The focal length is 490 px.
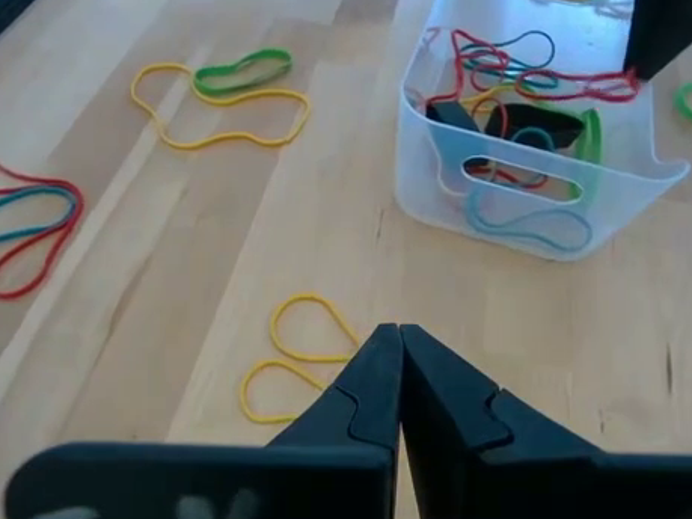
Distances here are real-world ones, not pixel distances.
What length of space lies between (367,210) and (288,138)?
76 millimetres

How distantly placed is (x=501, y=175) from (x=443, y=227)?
0.188ft

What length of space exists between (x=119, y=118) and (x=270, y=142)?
105 mm

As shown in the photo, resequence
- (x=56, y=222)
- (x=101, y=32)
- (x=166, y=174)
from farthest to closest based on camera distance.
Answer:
(x=101, y=32) > (x=166, y=174) > (x=56, y=222)

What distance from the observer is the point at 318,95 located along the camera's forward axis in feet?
1.151

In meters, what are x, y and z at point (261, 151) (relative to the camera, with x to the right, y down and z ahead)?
(-0.055, -0.070, 0.318)

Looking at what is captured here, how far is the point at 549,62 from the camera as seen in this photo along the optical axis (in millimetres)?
387

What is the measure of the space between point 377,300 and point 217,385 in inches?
3.66

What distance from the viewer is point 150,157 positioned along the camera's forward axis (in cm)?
30.9

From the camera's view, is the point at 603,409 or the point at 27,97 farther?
the point at 27,97

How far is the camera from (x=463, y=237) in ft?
0.958

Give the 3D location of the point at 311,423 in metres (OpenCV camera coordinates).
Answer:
(-0.005, 0.021, 0.063)

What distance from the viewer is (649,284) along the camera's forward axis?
11.12 inches

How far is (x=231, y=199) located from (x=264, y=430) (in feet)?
0.456

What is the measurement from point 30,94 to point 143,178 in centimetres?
11.9

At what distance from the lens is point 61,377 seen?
231 mm

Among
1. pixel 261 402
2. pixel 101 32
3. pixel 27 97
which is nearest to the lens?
pixel 261 402

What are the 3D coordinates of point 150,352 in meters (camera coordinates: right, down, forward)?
(-0.098, 0.046, 0.241)

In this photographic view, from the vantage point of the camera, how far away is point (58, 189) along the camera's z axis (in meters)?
0.290

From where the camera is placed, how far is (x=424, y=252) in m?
0.285

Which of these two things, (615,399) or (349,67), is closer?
(615,399)

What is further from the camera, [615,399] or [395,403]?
[615,399]

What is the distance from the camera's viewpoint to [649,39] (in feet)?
0.841
